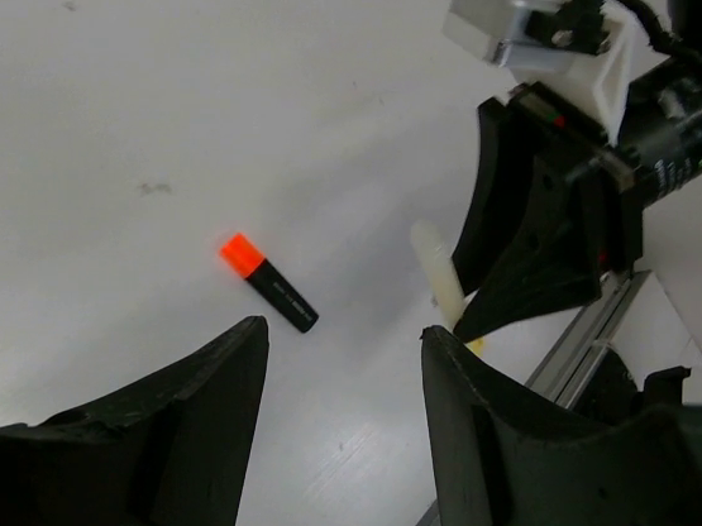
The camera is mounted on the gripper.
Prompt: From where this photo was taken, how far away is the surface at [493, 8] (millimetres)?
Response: 175

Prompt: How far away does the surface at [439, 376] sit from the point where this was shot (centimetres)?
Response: 11.1

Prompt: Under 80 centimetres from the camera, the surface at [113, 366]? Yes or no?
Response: yes

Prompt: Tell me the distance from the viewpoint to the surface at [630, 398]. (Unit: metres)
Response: 0.639

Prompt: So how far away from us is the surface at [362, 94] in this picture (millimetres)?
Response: 567

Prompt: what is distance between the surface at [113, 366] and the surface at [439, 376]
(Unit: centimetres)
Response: 32.6

